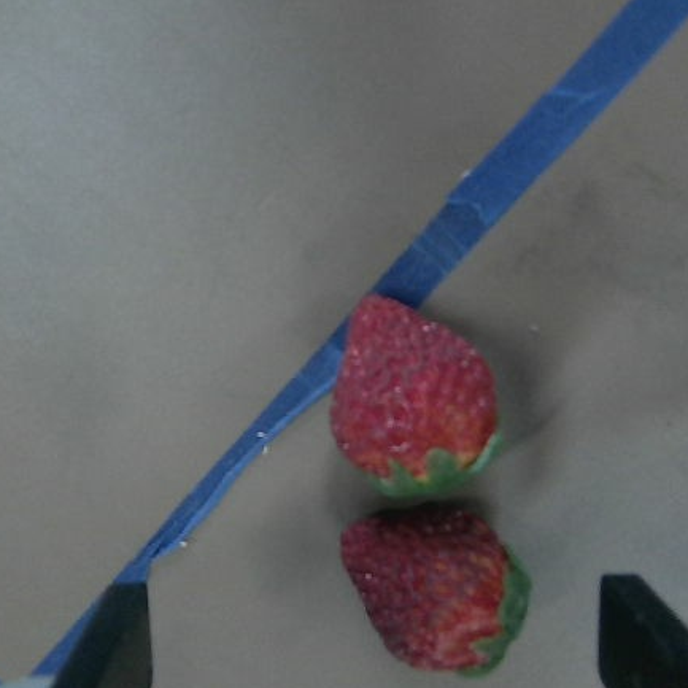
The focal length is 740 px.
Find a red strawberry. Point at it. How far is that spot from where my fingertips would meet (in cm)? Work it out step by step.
Where the fingertips would meet: pixel (369, 595), depth ≈ 16.0 cm
Red strawberry: pixel (444, 590), depth ≈ 14.1 cm
Forward = object depth - fingertip depth = 14.1 - 16.0 = -1.9 cm
Right of the fingertips ≈ 1.3 cm
Down from the fingertips ≈ -0.8 cm
Straight-line distance = sqrt(forward^2 + right^2 + down^2) = sqrt((-1.9)^2 + 1.3^2 + (-0.8)^2) = 2.4 cm
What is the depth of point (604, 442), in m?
0.154
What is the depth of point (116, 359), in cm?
16.2
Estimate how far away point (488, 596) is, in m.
0.141
